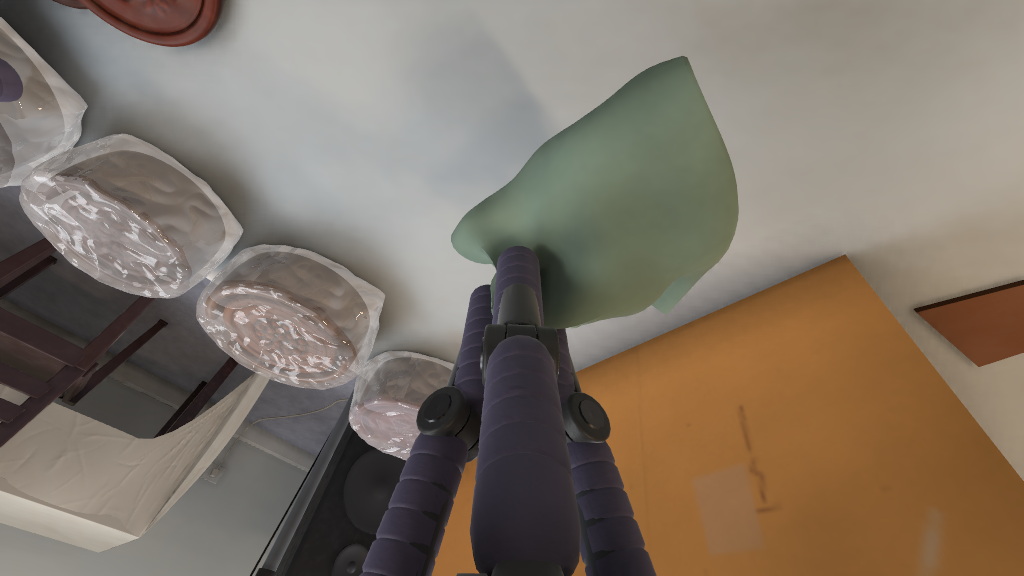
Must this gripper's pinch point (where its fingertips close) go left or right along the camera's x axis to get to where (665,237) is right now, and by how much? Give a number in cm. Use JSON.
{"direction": "right", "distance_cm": 4.1}

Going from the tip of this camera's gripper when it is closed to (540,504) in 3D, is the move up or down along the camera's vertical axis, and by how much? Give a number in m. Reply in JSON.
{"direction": "down", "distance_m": 0.019}

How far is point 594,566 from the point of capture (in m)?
0.081

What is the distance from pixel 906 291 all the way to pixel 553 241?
0.289 meters

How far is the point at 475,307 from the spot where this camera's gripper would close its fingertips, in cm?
1.3

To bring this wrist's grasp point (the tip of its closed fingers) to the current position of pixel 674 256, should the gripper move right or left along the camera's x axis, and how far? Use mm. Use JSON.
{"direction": "right", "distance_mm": 44}

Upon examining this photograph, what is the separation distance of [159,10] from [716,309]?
1.267 feet

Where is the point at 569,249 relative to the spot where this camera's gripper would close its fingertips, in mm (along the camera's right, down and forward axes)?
(16, -18, -9)

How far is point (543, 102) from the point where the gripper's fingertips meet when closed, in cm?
14.4

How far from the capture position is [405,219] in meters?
0.290

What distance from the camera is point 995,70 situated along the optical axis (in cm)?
18.4

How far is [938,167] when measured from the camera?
0.705 feet

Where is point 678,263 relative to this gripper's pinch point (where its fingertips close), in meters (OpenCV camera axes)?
(0.045, -0.013, -0.019)

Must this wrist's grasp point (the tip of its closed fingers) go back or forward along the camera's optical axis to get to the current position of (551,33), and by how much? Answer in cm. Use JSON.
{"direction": "forward", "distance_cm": 6.9}

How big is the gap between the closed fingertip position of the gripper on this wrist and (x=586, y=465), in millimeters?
54

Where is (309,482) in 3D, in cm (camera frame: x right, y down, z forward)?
(-61.6, 59.2, 121.6)

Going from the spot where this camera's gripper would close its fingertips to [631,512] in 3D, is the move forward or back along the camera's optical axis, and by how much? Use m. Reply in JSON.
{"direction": "back", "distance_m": 0.043}

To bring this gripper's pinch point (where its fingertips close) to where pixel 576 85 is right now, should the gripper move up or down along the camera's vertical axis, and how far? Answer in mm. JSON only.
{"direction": "up", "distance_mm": 115}

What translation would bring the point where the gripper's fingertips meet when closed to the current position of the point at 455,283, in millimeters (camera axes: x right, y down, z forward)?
(-47, -10, 195)

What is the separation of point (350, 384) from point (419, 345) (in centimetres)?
172.5
